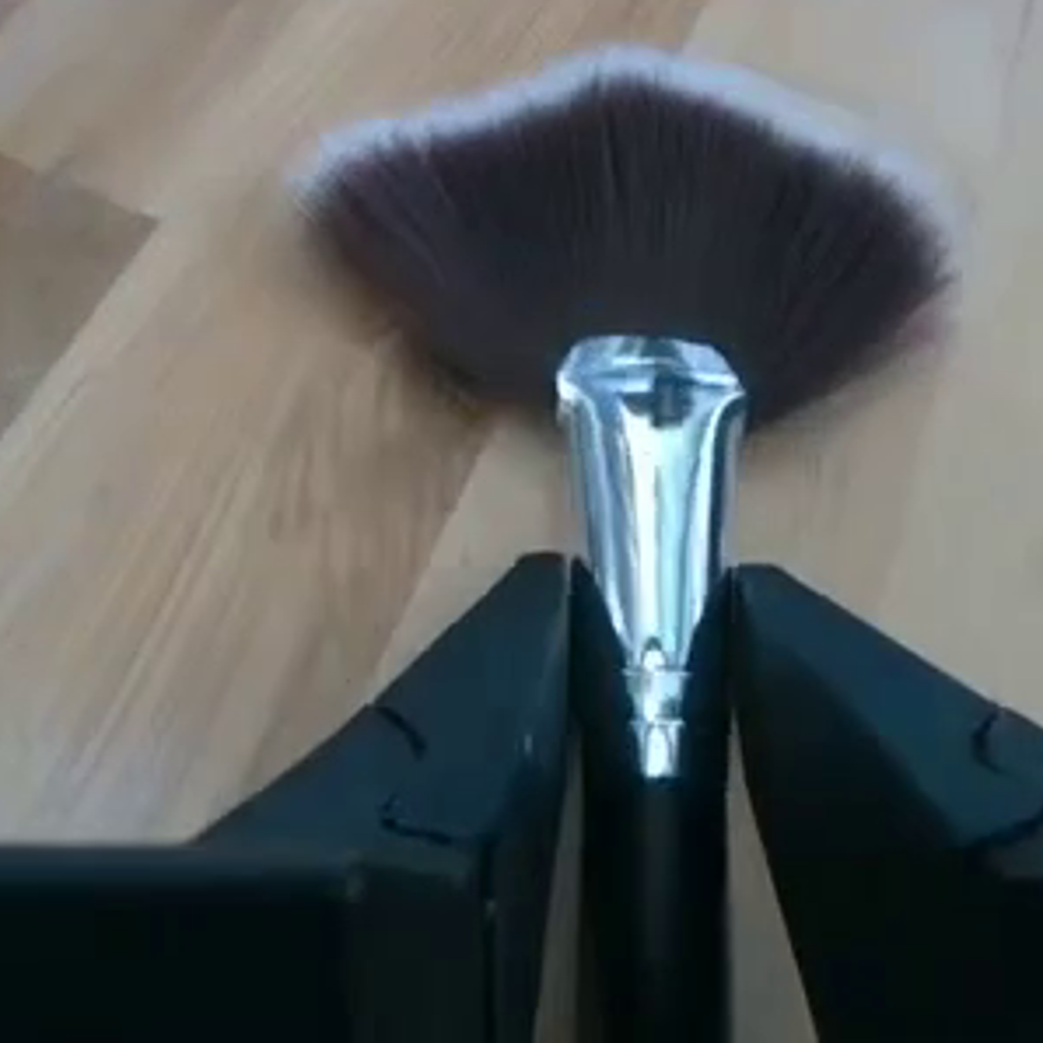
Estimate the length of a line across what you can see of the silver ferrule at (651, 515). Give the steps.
Actual size ≈ 4.3 cm
Edge pixels: (651, 337), (651, 775)
Size in the image = 775 − 337 = 438 px
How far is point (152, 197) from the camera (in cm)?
11.5
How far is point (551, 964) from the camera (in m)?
0.095
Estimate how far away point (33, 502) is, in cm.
10.1
